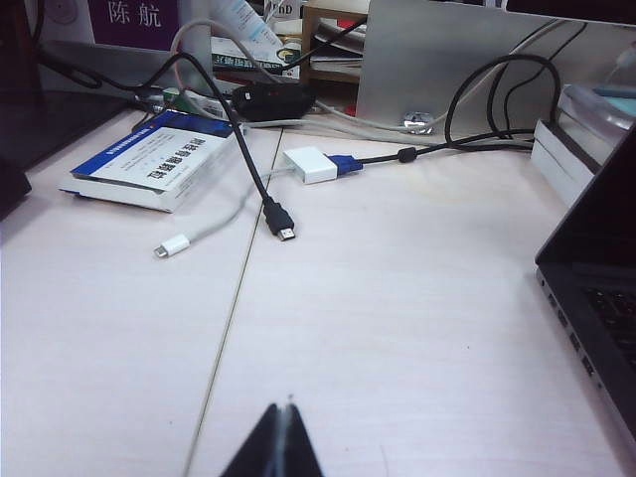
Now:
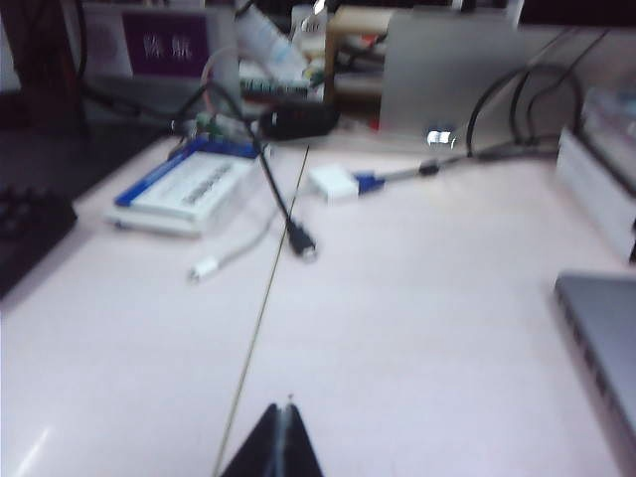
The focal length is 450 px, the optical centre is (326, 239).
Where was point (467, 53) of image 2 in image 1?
[448, 40]
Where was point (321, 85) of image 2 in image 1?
[296, 67]
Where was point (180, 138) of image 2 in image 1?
[145, 113]
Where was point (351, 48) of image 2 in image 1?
[327, 31]
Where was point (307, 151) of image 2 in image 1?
[282, 133]
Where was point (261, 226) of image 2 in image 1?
[236, 204]
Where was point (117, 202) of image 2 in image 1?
[76, 173]
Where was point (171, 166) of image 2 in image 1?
[136, 140]
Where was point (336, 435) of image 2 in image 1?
[322, 420]
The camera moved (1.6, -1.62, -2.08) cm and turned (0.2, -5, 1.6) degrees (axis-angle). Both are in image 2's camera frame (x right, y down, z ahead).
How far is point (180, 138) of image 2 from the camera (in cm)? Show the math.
Match in image 1: (145, 113)
Lens distortion: small
Without the rotation = (145, 113) rotated by (-0.2, 5, -1.6) degrees = (186, 123)
Disparity in y = 123 - 138 = -15 px
Pixels from centre = 123 - 239 = -116 px
Depth = (focal length * move down - pixels from centre * move ahead) / disparity = (450 * (-1.62) - (-116) * (-2.08)) / (-15) = (-729 - 241.28) / (-15) = -970.28 / (-15) = 64.7 cm
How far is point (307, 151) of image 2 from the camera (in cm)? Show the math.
Match in image 1: (282, 133)
Lens distortion: small
Without the rotation = (282, 133) rotated by (-0.2, 5, -1.6) degrees = (319, 136)
Disparity in y = 136 - 151 = -15 px
Pixels from centre = 136 - 239 = -103 px
Depth = (focal length * move down - pixels from centre * move ahead) / disparity = (450 * (-1.62) - (-103) * (-2.08)) / (-15) = (-729 - 214.24) / (-15) = -943.24 / (-15) = 62.9 cm
